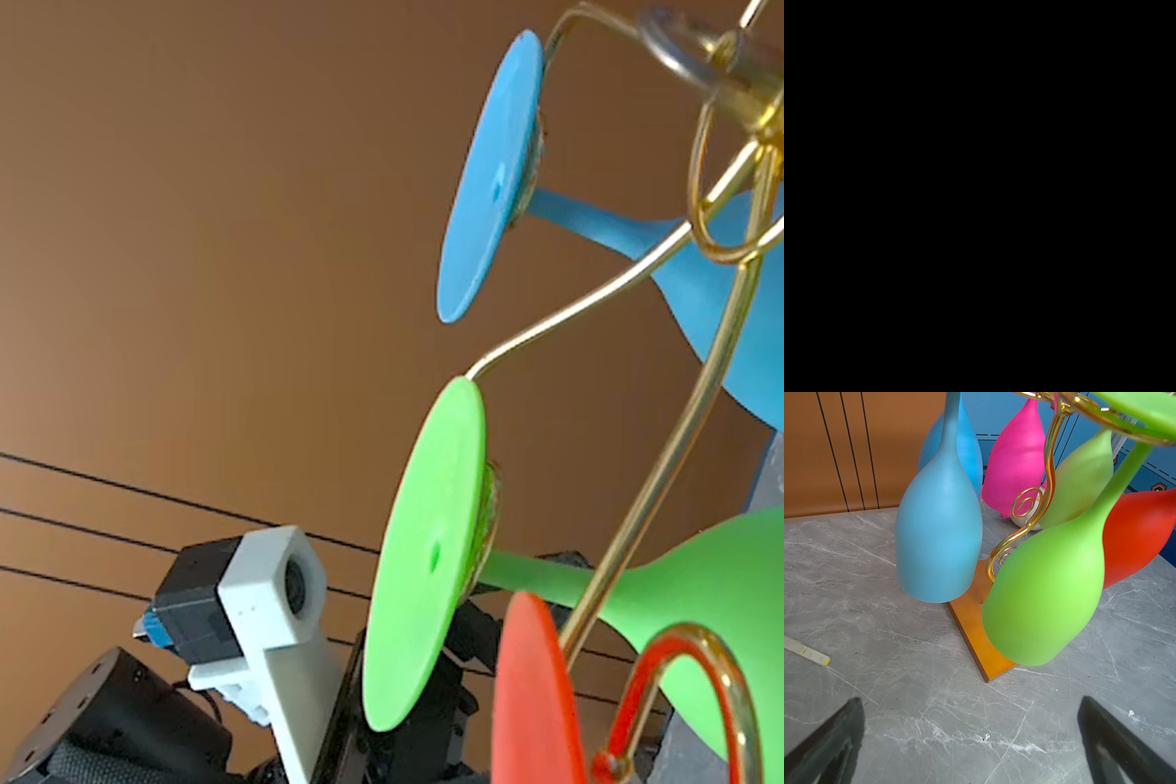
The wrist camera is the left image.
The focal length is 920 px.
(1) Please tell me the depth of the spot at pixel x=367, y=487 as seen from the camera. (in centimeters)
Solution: around 71.9 cm
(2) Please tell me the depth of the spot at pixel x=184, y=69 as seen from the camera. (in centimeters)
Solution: around 66.1 cm
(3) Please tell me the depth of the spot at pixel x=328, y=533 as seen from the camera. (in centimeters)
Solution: around 72.4 cm
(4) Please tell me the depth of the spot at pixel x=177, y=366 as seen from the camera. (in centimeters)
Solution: around 69.3 cm
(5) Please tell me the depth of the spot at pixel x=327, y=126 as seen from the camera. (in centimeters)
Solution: around 67.4 cm
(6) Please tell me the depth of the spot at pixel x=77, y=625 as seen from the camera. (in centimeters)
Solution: around 71.7 cm
